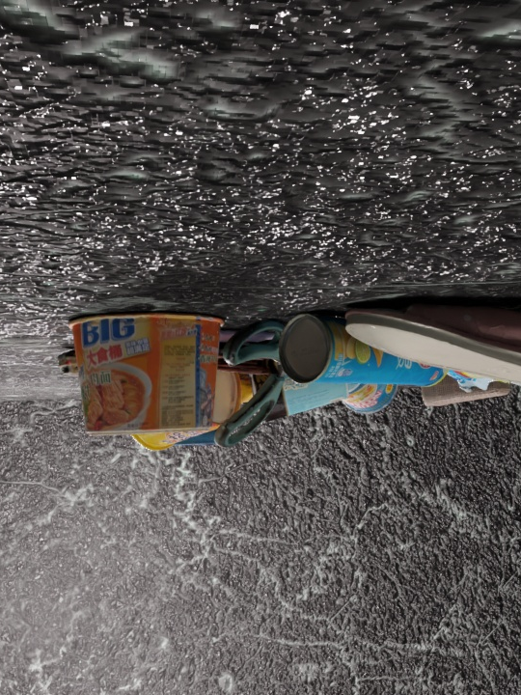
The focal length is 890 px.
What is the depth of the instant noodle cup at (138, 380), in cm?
87.4
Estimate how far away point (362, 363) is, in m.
0.91
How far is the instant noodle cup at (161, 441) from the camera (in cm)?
114.0
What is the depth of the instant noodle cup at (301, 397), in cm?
114.6
